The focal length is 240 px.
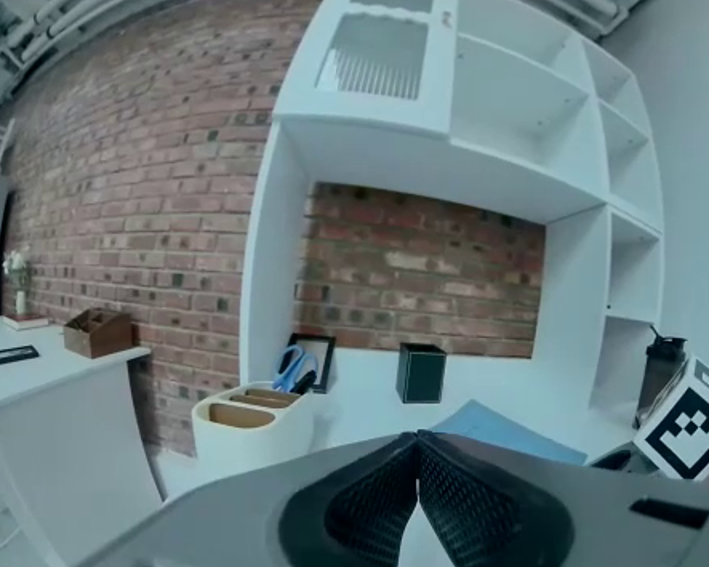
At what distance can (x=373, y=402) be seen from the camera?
46.6cm

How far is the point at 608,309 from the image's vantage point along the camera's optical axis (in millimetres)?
351

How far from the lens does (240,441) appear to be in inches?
7.22

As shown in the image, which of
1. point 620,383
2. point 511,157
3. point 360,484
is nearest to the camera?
point 360,484

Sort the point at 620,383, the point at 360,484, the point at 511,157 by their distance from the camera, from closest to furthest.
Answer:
the point at 360,484 → the point at 511,157 → the point at 620,383

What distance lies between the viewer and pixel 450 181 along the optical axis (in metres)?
0.503

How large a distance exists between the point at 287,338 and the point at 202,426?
0.396 meters

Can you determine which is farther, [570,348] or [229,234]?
[229,234]

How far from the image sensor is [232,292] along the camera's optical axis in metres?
0.693

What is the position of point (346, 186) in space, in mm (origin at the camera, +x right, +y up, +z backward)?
(-28, 276, -686)

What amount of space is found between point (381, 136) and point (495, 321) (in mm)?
589

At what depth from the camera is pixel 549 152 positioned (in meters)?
0.544

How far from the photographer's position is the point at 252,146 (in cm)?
70.9

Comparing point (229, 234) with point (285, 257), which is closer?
point (285, 257)

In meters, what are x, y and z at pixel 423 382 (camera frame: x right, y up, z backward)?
(0.137, -0.203, -0.458)

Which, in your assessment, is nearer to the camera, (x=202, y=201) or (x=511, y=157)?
(x=511, y=157)

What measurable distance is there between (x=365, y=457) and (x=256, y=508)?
4.3 centimetres

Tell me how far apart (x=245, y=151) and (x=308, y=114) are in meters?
0.449

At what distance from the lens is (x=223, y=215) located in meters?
0.705

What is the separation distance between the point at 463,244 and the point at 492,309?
220mm

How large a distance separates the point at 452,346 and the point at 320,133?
621mm

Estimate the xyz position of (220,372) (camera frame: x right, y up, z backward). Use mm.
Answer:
(-415, -256, -685)

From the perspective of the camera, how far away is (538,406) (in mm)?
439
